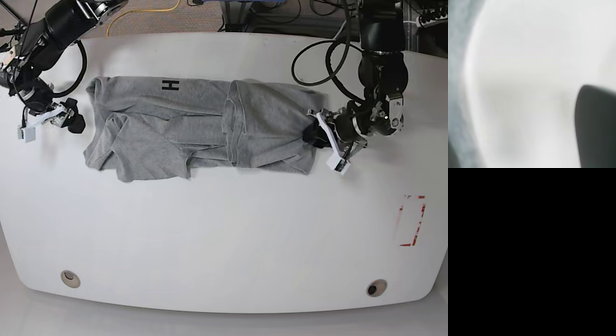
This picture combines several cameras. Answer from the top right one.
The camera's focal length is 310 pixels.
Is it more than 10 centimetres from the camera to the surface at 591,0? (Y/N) Y
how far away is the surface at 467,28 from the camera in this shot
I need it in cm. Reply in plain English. Around 18.1 centimetres.
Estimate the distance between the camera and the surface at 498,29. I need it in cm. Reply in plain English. The camera is 17.8 centimetres from the surface at 498,29.
